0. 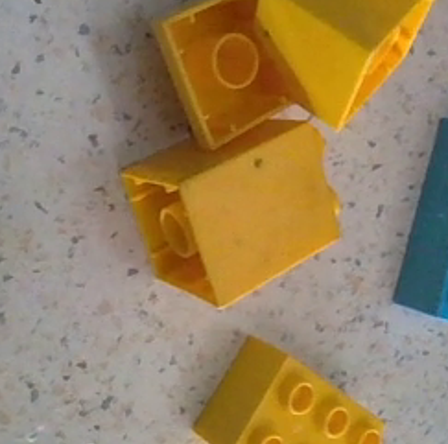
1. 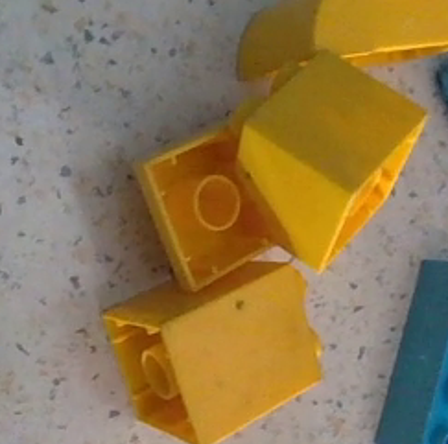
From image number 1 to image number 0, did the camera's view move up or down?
Down
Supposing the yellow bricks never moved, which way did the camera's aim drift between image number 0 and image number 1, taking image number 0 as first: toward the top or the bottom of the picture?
The top
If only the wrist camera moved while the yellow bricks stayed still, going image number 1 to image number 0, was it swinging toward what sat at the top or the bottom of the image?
The bottom
